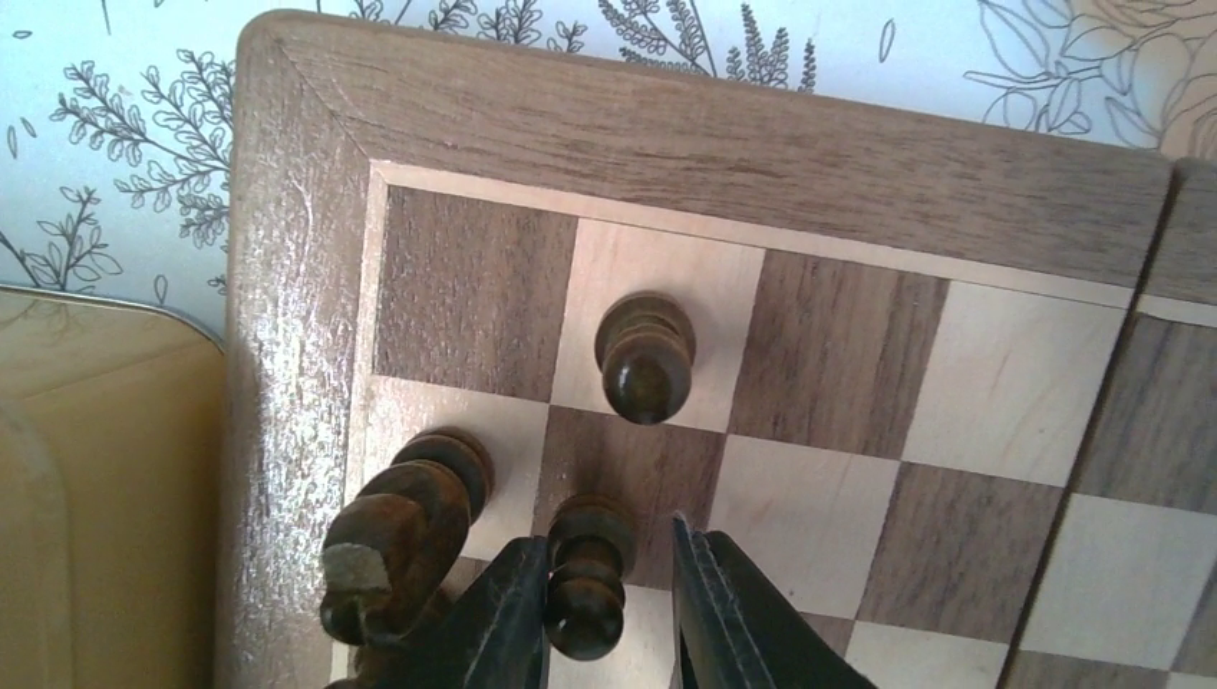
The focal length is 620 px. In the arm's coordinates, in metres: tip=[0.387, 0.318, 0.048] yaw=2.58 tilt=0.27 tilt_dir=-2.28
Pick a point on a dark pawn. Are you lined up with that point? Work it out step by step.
Dark pawn: at (586, 584)
Going straight down, the gripper lands at: (623, 569)
Gap right in the picture ≈ -0.006 m
Gap up in the picture ≈ 0.003 m
Picture right, in the arm's axes = (cos(yaw), sin(yaw)) = (cos(2.58), sin(2.58)) = (-0.846, 0.533)
Picture up, in the arm's axes = (-sin(yaw), cos(yaw)) = (-0.533, -0.846)
Move = gap right * picture right + gap up * picture up = -0.006 * (-0.846, 0.533) + 0.003 * (-0.533, -0.846) = (0.003, -0.006) m
Target = tip + move = (0.387, 0.318) + (0.003, -0.006) = (0.390, 0.312) m
Distance to move = sqrt(0.003^2 + (-0.006)^2) = 0.007 m
Lined up (within 0.02 m)? 0.007 < 0.02, so yes
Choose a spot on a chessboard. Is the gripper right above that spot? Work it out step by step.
Chessboard: at (691, 129)
Going straight down, the gripper lands at: (623, 569)
Gap right in the picture ≈ 0.011 m
Gap up in the picture ≈ 0.066 m
Picture right, in the arm's axes = (cos(yaw), sin(yaw)) = (cos(2.58), sin(2.58)) = (-0.846, 0.533)
Picture up, in the arm's axes = (-sin(yaw), cos(yaw)) = (-0.533, -0.846)
Move = gap right * picture right + gap up * picture up = 0.011 * (-0.846, 0.533) + 0.066 * (-0.533, -0.846) = (-0.044, -0.050) m
Target = tip + move = (0.387, 0.318) + (-0.044, -0.050) = (0.343, 0.268) m
Distance to move = sqrt((-0.044)^2 + (-0.050)^2) = 0.067 m
Lined up (within 0.02 m)? 0.067 >= 0.02, so no
